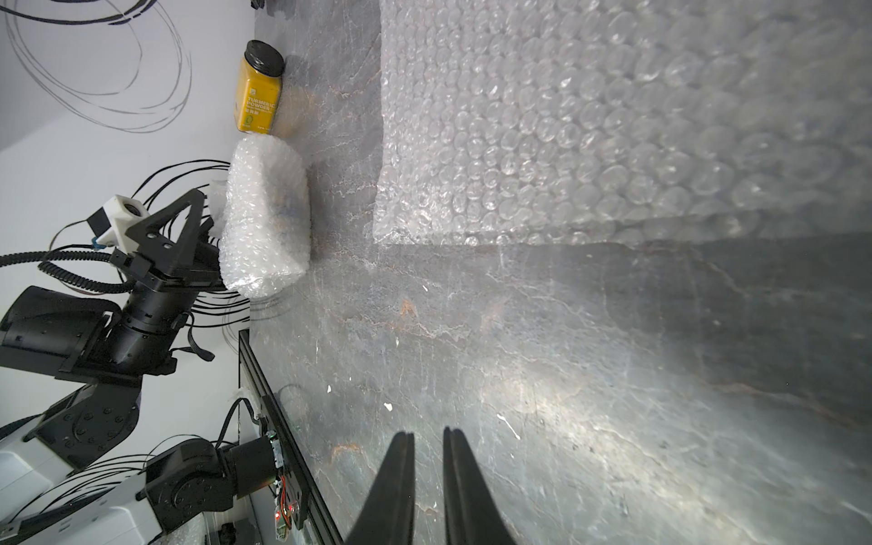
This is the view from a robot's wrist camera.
Q: If this photo were mirrored side-to-side, on which side of centre would the yellow spice jar at (261, 66) be: left or right? Answer in JSON.
A: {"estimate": "right"}
Q: Which side of centre, right or left, is the only one the yellow spice jar at (261, 66) is present in? Answer in JSON.
A: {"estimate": "left"}
Q: Would the bubble wrap at (265, 235) sit on the right once the photo is rotated through 180 degrees? Answer in JSON.
A: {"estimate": "yes"}
